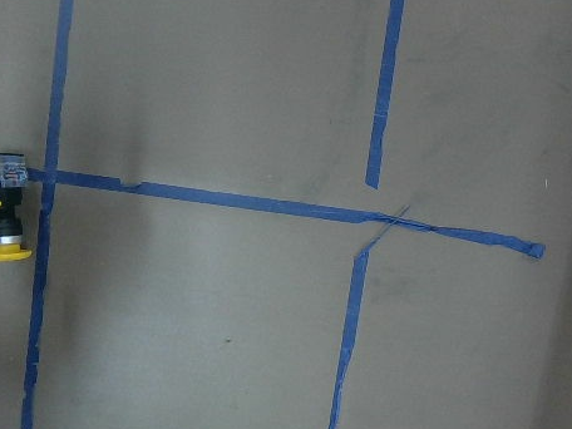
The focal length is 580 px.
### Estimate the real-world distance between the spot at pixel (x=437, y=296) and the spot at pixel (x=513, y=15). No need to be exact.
~21 cm

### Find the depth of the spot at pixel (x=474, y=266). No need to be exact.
~43 cm

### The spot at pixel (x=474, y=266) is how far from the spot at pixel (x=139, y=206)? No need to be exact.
~26 cm

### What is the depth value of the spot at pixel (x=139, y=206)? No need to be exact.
~45 cm

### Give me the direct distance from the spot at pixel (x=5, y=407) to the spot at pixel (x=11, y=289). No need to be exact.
~9 cm

